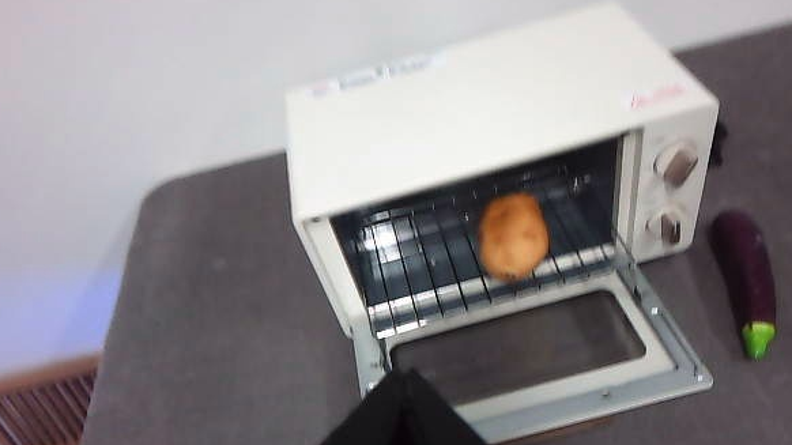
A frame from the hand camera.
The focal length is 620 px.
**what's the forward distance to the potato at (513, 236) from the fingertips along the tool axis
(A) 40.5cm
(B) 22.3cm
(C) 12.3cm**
A

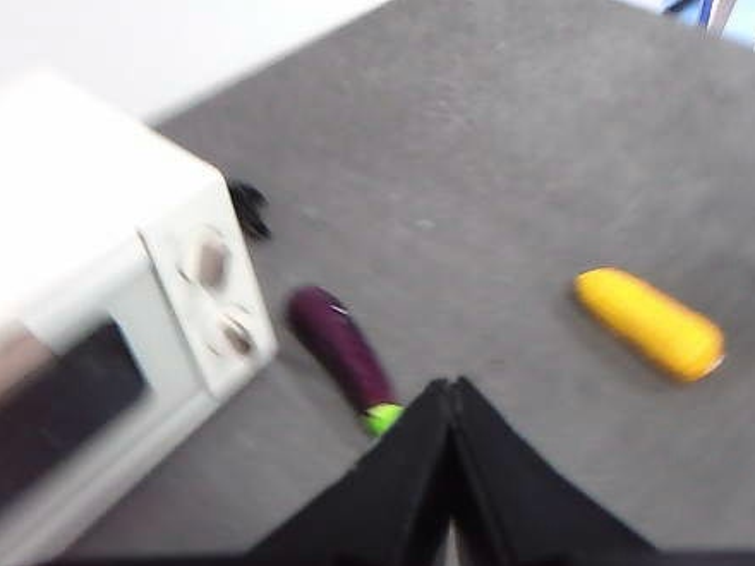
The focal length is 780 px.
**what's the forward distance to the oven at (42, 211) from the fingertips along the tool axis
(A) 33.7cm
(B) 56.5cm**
A

